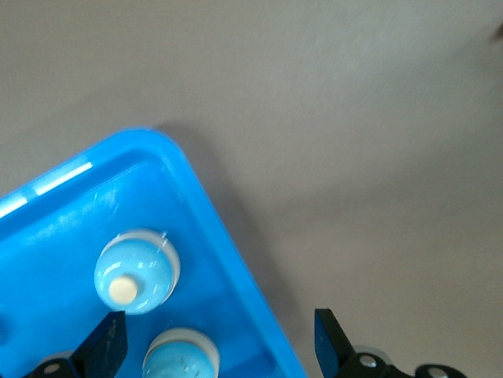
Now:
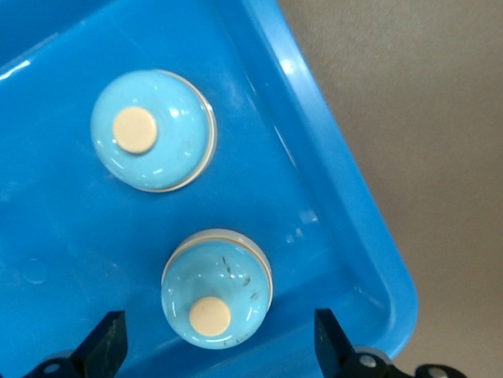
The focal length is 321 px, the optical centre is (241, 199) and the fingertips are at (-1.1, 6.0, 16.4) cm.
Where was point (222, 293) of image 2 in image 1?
out of view
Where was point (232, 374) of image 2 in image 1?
out of view
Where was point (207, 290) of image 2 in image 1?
out of view
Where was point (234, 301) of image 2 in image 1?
out of view
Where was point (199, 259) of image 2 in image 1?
[166, 358]
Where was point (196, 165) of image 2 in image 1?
[165, 296]
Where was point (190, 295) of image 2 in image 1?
out of view
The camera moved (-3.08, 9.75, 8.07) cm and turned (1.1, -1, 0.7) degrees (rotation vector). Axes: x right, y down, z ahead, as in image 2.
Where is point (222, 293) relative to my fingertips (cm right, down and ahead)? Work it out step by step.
Match in image 1: out of view, so can't triangulate
Depth ≈ 15.7 cm
Right of the camera = (x − centre x) × depth / focal length = (222 − 241) × 15.7 / 321 = -0.9 cm
Down from the camera = (y − centre y) × depth / focal length = (293 − 199) × 15.7 / 321 = 4.6 cm
Offset = (right, down, depth) − fingertips = (-0.9, 4.6, 15.7) − (-1.1, 6.0, 16.4) = (0.2, -1.4, -0.7) cm
Between the fingers? maybe
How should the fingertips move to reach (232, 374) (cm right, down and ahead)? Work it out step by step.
Match in image 1: out of view, so can't triangulate
Depth ≈ 19.9 cm
Right of the camera ≈ -0.6 cm
Down from the camera ≈ 11.0 cm
Offset = (right, down, depth) − fingertips = (-0.6, 11.0, 19.9) − (-1.1, 6.0, 16.4) = (0.5, 5.0, 3.5) cm
Between the fingers? no
